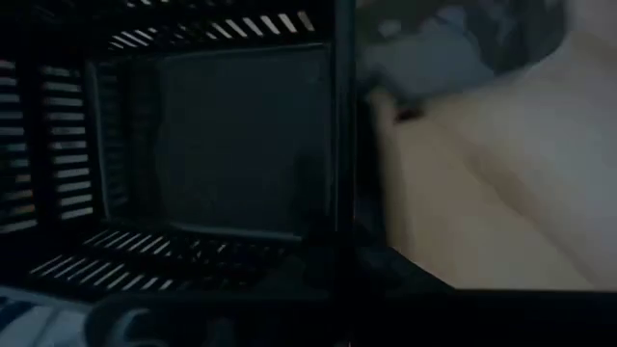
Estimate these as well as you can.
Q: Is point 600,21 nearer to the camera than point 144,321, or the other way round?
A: Point 144,321
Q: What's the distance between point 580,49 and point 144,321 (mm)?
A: 351 millimeters
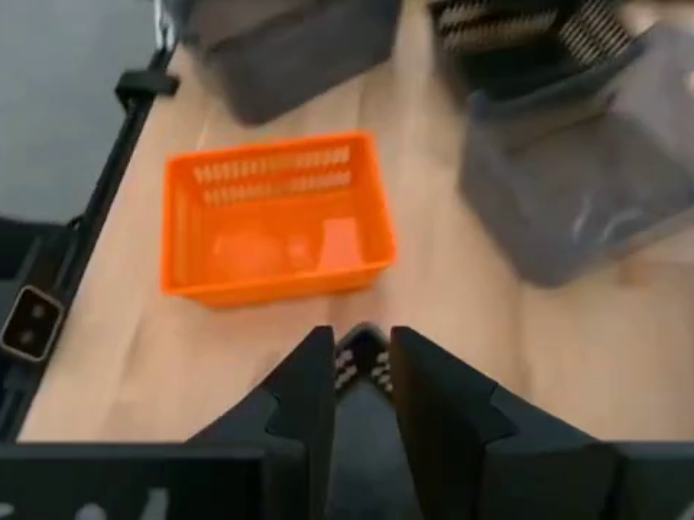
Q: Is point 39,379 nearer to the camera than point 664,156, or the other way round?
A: Point 39,379
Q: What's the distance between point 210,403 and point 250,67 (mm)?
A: 257 millimeters
